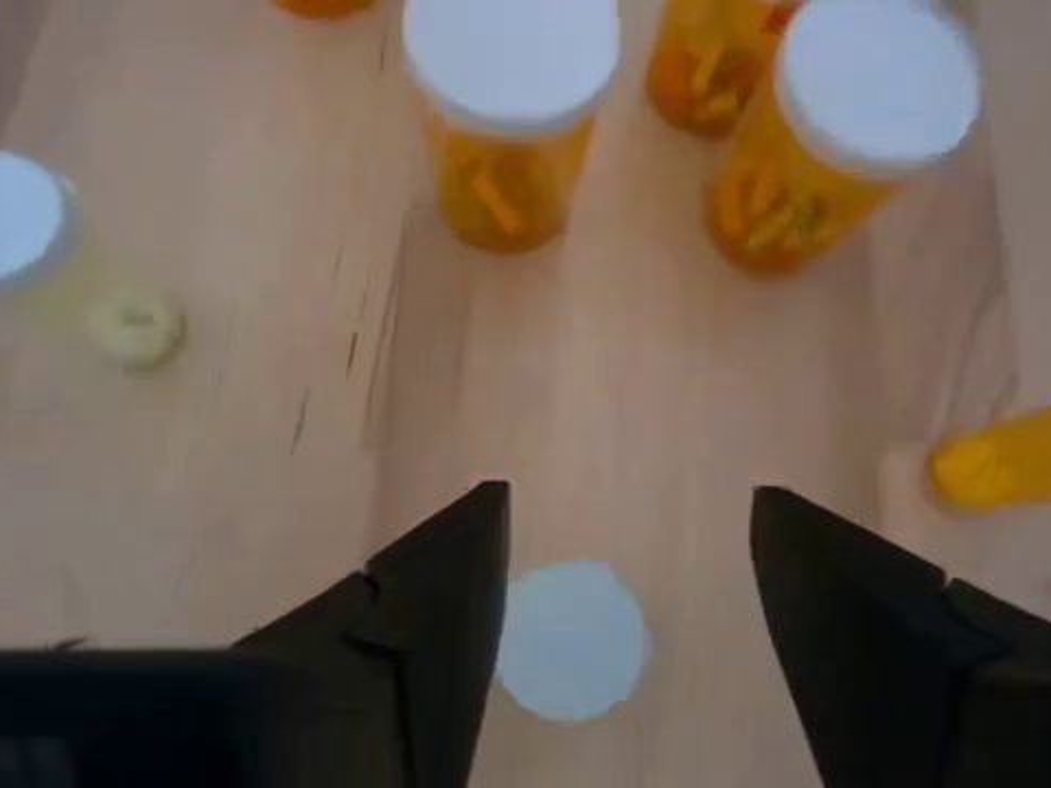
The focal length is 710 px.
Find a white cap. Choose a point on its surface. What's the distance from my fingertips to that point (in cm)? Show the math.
Where the fingertips would meet: at (645, 525), depth ≈ 11.0 cm
White cap: at (876, 88), depth ≈ 15.2 cm
Ahead = object depth - fingertip depth = 15.2 - 11.0 = 4.2 cm
Right of the fingertips ≈ 5.4 cm
Down from the fingertips ≈ -8.6 cm
Straight-line distance = √(ahead² + right² + down²) = √(4.2² + 5.4² + (-8.6)²) = 11.0 cm
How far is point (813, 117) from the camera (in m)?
0.151
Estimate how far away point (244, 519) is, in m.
0.178
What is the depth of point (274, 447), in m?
0.184
